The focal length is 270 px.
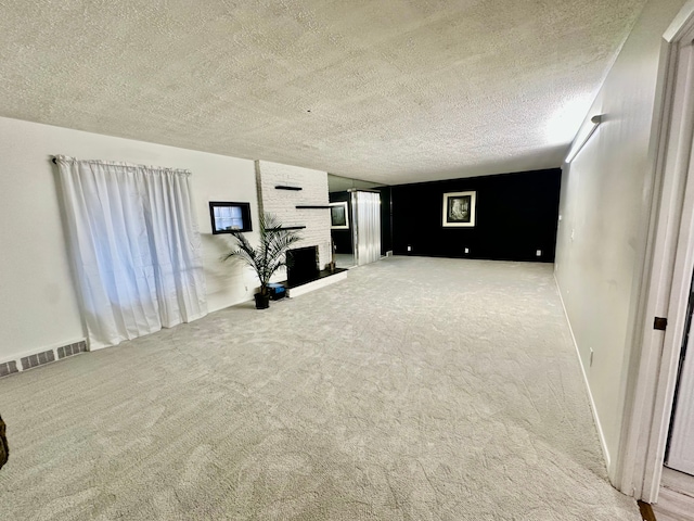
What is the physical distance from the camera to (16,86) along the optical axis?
1820mm

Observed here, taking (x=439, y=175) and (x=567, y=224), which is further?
(x=439, y=175)

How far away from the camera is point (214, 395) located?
2.10 meters

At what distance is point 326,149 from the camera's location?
3.83 meters

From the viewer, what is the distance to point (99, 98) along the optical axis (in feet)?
6.68

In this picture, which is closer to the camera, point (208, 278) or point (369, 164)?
point (208, 278)

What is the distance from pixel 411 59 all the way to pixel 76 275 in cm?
368

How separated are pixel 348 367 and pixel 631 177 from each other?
7.30 feet

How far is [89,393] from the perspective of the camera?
218 centimetres

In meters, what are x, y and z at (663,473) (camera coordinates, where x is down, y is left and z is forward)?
(1.09, -1.61, 1.38)

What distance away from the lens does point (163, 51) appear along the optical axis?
4.95 feet

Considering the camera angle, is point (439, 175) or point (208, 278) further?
point (439, 175)

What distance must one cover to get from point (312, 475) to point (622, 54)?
2947mm

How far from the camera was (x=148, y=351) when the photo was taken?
2873 mm

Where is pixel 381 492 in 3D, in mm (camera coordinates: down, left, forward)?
(1112, -164, 1307)

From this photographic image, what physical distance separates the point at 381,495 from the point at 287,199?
4.59m

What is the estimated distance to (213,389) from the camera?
2.18m

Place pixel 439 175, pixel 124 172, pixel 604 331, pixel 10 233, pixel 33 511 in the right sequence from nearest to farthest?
pixel 33 511 < pixel 604 331 < pixel 10 233 < pixel 124 172 < pixel 439 175

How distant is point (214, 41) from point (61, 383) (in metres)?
2.95

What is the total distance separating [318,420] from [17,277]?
3076 mm

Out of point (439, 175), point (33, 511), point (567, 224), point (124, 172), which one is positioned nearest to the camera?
point (33, 511)

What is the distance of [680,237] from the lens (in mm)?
1062

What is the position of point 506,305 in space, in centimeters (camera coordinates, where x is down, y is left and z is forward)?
(64, -226, 384)
